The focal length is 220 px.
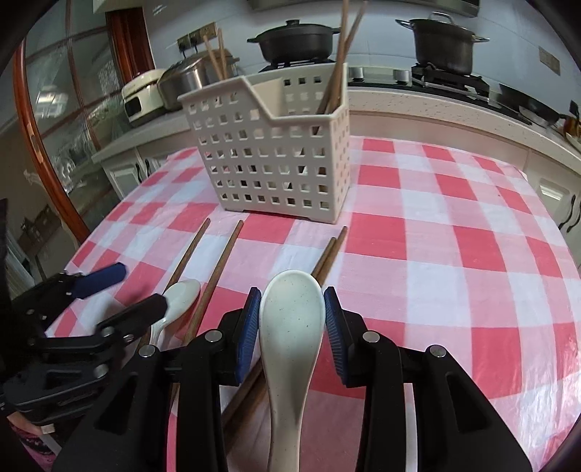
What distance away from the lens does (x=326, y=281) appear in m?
0.173

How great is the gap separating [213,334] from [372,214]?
19.4 centimetres

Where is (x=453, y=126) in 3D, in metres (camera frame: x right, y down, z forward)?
(0.298, -0.210, 0.296)

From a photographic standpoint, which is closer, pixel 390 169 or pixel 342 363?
pixel 342 363

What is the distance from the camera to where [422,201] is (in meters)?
0.225

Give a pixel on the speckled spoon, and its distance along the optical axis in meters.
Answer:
(292, 319), 0.113 meters

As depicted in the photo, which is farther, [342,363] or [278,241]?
[278,241]

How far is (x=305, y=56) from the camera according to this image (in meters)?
0.471

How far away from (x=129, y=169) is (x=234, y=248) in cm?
79.8

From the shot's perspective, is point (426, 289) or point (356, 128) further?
point (356, 128)

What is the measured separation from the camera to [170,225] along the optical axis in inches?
10.53

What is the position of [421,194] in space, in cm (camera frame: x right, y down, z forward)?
(15.5, -5.5, 23.4)

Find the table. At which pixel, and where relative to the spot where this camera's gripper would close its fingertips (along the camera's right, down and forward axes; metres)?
[454,254], offset (0.147, -0.023, 0.037)

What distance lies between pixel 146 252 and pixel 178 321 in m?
0.123

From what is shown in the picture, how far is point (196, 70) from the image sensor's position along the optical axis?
0.562 m

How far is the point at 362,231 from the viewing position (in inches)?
8.14

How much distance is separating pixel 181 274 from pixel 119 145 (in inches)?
29.41

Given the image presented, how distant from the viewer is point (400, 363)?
6.1 cm

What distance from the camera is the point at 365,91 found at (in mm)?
311
